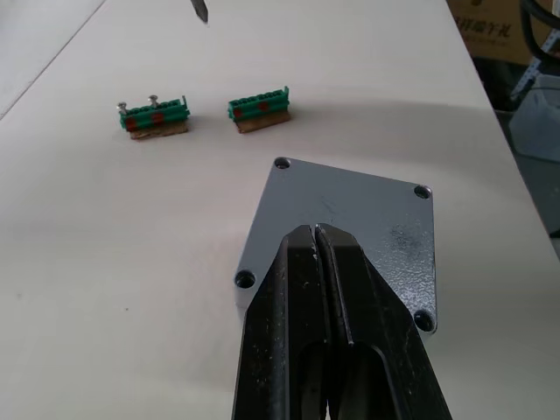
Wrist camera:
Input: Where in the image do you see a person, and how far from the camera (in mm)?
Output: This photo doesn't show any person.
Input: Give a pixel on a flat grey lid, and its distance along the optical axis in mm.
Output: (350, 220), 145mm
